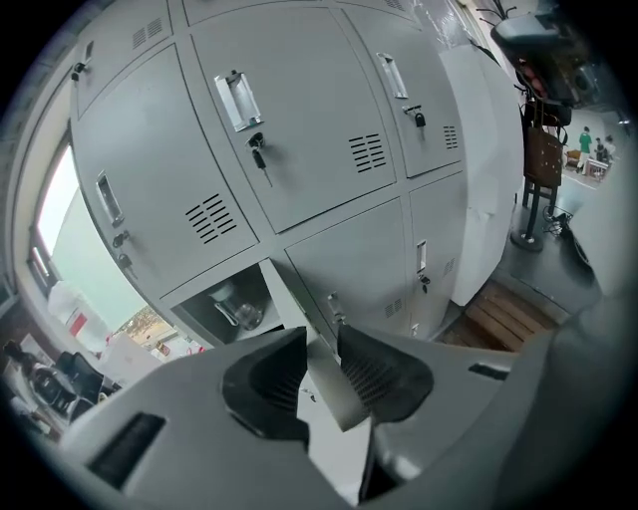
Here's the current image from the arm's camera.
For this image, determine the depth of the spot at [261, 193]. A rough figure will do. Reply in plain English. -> 21 cm.
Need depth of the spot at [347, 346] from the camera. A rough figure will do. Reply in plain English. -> Roughly 9 cm from the viewpoint.
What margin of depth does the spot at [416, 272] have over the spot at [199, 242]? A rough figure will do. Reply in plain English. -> That's about 20 cm.
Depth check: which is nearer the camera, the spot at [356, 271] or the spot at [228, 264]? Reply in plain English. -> Pretty sure it's the spot at [228, 264].
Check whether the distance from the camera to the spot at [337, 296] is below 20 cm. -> No.
